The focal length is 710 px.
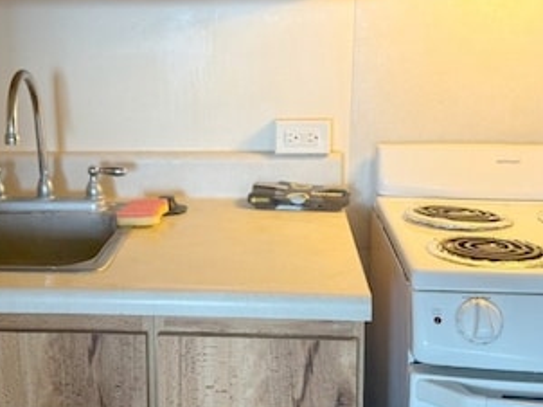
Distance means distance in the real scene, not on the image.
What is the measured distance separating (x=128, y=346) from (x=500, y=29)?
116 cm

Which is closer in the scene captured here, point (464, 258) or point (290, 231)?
point (464, 258)

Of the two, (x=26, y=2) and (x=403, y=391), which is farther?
(x=26, y=2)

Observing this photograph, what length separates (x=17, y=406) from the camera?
3.89ft

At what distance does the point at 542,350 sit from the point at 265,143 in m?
0.85

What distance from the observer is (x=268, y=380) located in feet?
3.88

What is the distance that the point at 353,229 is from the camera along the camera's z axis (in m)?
1.82

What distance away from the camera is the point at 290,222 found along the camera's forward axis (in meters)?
1.57

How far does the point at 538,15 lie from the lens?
172cm

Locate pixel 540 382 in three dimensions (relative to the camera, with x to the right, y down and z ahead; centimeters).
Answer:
(43, 29, 120)

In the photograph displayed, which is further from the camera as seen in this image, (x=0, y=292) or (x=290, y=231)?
(x=290, y=231)

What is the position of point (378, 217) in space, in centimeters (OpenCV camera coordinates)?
(24, 3, 164)

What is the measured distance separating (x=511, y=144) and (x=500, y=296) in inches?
26.9

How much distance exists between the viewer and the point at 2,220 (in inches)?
65.0

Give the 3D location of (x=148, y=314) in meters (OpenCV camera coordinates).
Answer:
(-0.20, 0.18, 1.16)

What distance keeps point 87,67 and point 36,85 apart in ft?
0.45

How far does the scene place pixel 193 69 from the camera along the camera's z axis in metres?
1.75

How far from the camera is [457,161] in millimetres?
1728

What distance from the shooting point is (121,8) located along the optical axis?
67.7 inches

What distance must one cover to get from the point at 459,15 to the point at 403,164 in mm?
377

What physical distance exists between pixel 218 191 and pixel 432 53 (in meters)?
0.62
